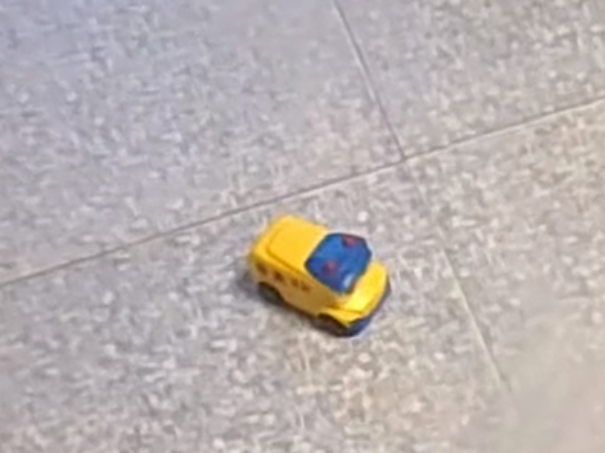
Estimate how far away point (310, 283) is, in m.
0.782
